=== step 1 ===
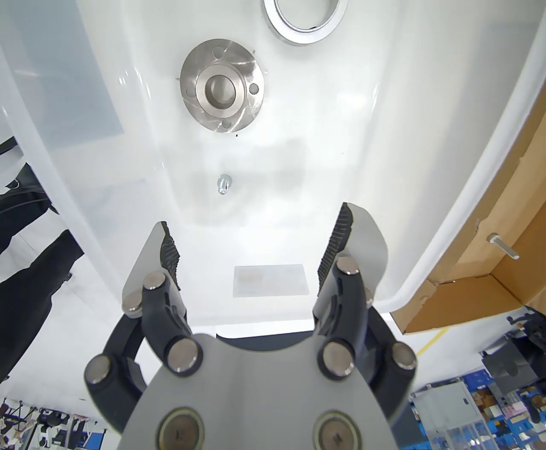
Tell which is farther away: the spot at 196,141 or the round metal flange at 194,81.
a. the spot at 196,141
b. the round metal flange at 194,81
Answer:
a. the spot at 196,141
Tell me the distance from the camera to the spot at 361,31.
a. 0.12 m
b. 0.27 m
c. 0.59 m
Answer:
a. 0.12 m
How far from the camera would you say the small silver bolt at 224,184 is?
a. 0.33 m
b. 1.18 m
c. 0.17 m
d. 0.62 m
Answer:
c. 0.17 m
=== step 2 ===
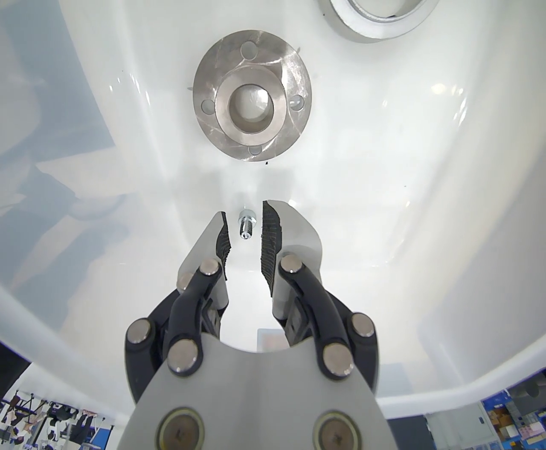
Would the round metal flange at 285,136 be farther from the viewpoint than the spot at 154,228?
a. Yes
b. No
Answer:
b. No
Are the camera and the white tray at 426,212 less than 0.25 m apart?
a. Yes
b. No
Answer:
a. Yes
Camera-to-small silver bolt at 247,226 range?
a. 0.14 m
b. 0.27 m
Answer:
a. 0.14 m
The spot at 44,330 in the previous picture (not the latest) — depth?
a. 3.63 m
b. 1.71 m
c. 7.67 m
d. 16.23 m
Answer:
b. 1.71 m
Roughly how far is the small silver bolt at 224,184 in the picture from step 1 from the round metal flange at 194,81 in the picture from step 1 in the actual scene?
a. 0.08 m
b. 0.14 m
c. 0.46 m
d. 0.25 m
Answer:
a. 0.08 m
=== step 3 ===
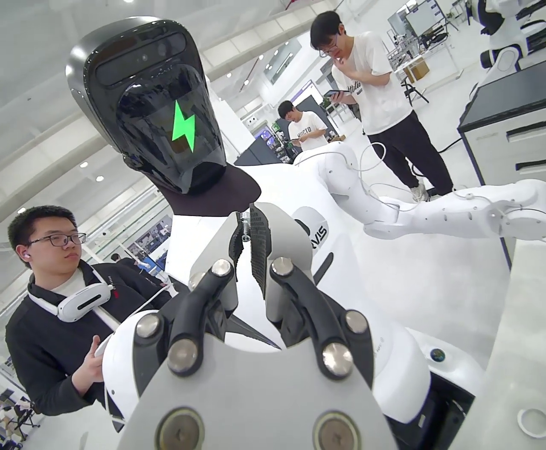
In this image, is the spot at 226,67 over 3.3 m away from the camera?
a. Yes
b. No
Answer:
a. Yes
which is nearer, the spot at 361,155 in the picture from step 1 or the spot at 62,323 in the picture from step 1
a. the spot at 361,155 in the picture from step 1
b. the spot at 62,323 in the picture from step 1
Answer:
a. the spot at 361,155 in the picture from step 1
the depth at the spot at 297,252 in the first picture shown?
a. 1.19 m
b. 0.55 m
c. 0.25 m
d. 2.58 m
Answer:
c. 0.25 m
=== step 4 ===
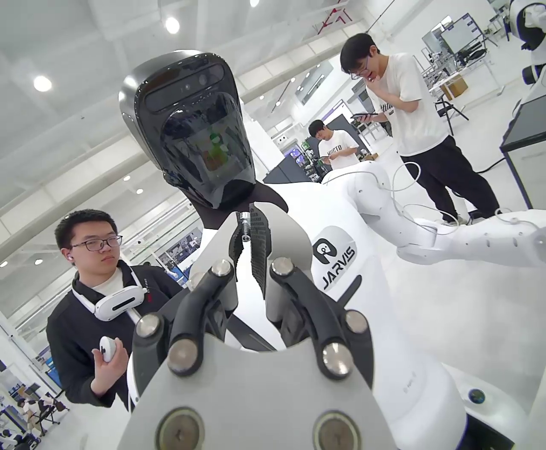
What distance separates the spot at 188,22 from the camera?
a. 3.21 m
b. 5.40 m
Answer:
a. 3.21 m
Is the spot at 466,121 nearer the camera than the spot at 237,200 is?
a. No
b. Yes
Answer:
a. No
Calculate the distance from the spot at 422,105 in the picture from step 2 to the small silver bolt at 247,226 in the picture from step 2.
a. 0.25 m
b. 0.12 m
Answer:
b. 0.12 m
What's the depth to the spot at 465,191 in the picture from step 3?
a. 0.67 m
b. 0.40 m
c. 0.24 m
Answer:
b. 0.40 m
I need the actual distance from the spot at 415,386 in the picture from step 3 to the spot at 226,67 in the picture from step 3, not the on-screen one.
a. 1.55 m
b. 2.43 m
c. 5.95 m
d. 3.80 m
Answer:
c. 5.95 m
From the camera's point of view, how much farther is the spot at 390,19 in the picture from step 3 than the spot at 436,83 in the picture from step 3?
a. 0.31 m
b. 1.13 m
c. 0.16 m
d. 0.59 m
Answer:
b. 1.13 m
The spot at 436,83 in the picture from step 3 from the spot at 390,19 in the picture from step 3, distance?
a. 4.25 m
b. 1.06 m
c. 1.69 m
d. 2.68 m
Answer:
d. 2.68 m
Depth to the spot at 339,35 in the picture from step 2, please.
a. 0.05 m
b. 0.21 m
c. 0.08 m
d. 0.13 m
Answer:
c. 0.08 m
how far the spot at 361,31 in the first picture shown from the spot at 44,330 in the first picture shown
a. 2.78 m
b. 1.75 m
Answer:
a. 2.78 m
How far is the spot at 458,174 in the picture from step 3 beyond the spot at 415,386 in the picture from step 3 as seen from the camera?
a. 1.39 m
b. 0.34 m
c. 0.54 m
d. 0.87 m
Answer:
a. 1.39 m
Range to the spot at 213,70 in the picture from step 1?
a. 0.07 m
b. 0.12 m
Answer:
b. 0.12 m
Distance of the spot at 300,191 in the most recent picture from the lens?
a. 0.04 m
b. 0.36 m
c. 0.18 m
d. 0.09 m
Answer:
b. 0.36 m
